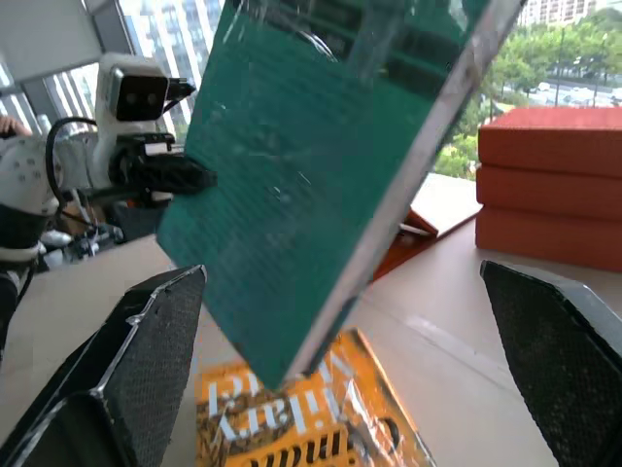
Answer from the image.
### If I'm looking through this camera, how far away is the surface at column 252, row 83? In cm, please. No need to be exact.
About 23 centimetres from the camera.

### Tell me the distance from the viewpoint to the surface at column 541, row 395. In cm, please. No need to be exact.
8 centimetres or so.

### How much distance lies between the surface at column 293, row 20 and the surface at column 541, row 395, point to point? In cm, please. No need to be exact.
Roughly 21 centimetres in a straight line.

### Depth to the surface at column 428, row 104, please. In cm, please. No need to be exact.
Estimated at 16 centimetres.

